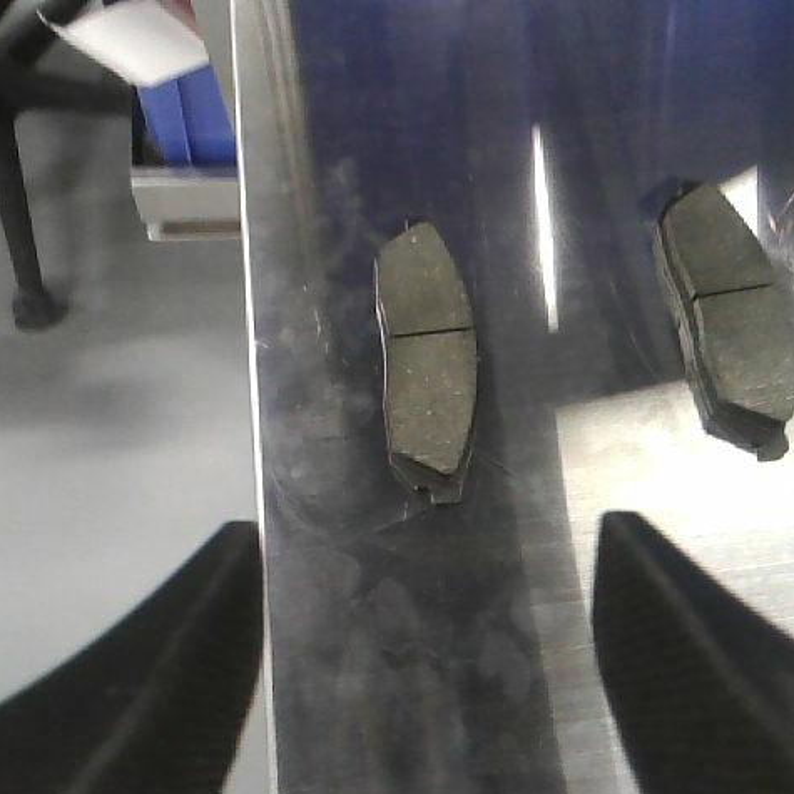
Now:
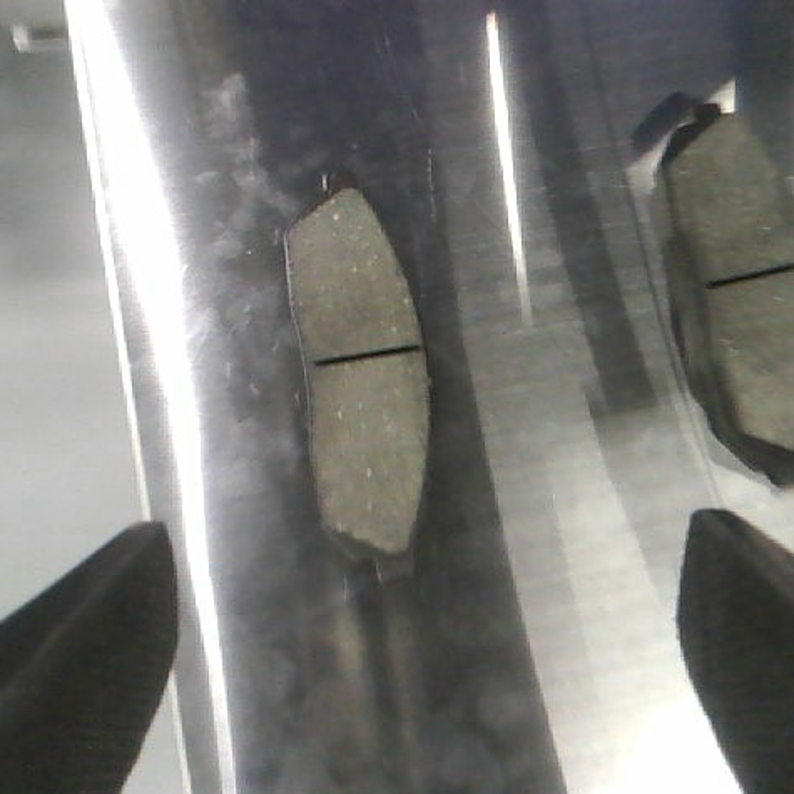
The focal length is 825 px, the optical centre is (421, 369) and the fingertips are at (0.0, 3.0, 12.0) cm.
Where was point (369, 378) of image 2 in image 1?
[432, 347]
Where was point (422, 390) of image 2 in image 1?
[472, 356]
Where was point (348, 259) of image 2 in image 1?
[421, 267]
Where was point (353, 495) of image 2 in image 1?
[416, 428]
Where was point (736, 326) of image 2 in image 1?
[717, 325]
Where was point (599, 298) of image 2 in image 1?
[612, 310]
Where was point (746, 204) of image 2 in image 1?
[722, 242]
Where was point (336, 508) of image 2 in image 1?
[402, 438]
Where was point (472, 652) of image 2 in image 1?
[506, 567]
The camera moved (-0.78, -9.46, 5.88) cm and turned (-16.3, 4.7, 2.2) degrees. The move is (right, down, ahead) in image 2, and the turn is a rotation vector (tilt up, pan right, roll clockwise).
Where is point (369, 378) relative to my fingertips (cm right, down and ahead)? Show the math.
Match in image 1: (432, 347)
Lens distortion: small
With the camera's turn undone = (432, 347) rotated by (16.3, -4.7, -2.2) degrees = (357, 104)
Shift in y = 104 - 378 = -274 px
Pixels from centre = 104 - 369 = -265 px
Depth = (focal length * move down - pixels from centre * move ahead) / shift = (825 * (-9.46) - (-265) * 5.88) / (-274) = (-7804.5 - (-1558.2)) / (-274) = -6246.3 / (-274) = 22.8 cm
Right of the camera = (x - centre x) * depth / focal length = (369 - 421) * 22.8 / 825 = -1.4 cm
Down from the camera = (y - centre y) * depth / focal length = (378 - 369) * 22.8 / 825 = 0.2 cm
From the fingertips = (right, down, depth) - fingertips = (-1.4, 0.2, 22.8) - (0.0, 3.0, 12.0) = (-1.4, -2.8, 10.8) cm
Is that point where the fingertips would close? no
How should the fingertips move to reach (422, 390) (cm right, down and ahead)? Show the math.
Match in image 1: (472, 356)
Lens distortion: small
With the camera's turn undone = (472, 356) rotated by (16.3, -4.7, -2.2) degrees = (399, 113)
Shift in y = 113 - 390 = -277 px
Pixels from centre = 113 - 369 = -256 px
Depth = (focal length * move down - pixels from centre * move ahead) / shift = (825 * (-9.46) - (-256) * 5.88) / (-277) = (-7804.5 - (-1505.28)) / (-277) = -6299.22 / (-277) = 22.7 cm
Right of the camera = (x - centre x) * depth / focal length = (422 - 421) * 22.7 / 825 = 0.0 cm
Down from the camera = (y - centre y) * depth / focal length = (390 - 369) * 22.7 / 825 = 0.6 cm
From the fingertips = (right, down, depth) - fingertips = (0.0, 0.6, 22.7) - (0.0, 3.0, 12.0) = (0.0, -2.4, 10.7) cm
Is that point where the fingertips would close? no
